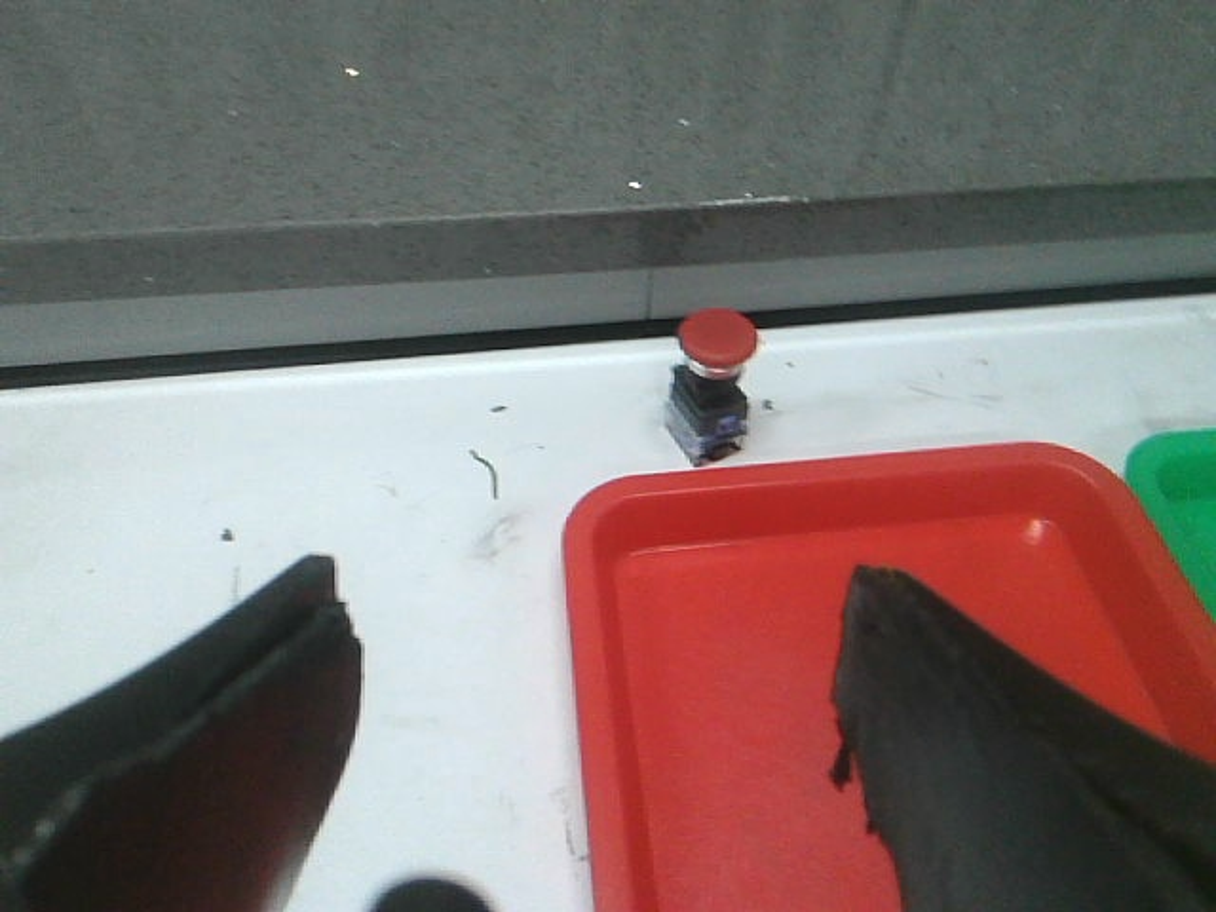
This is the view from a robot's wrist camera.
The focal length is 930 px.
Q1. To group a napkin with the green tray @ (1171, 466), which side of the photo, right or left, should it be placed on?
Options: right | left
A1. right

Q2. Which direction, left or right, would you tug the green tray @ (1171, 466) to get it nearer the middle of the image?
Options: right | left
A2. left

